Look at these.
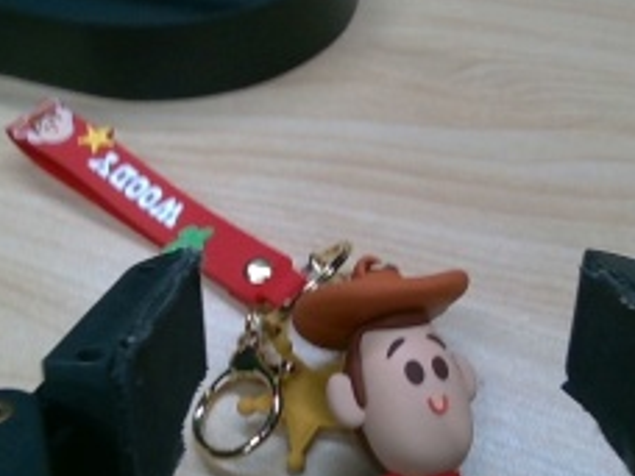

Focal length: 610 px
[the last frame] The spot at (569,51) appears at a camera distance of 9.2 inches.
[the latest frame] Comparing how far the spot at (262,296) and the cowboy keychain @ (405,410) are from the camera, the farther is the spot at (262,296).
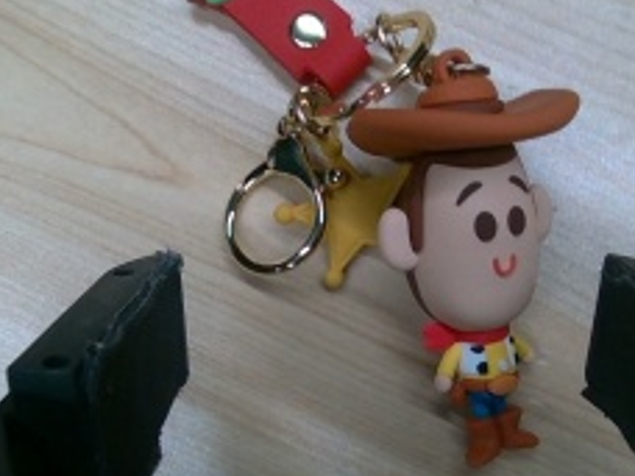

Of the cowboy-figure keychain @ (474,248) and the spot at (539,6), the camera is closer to the cowboy-figure keychain @ (474,248).
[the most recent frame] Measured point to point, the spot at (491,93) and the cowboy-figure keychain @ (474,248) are 1.1 inches apart.
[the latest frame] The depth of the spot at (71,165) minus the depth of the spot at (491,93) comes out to 1.0 inches.
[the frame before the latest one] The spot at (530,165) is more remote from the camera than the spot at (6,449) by 5.3 inches.
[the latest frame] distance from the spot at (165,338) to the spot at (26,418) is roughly 1.0 inches
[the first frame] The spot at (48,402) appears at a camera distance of 2.7 inches.
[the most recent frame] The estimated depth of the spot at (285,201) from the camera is 5.1 inches.
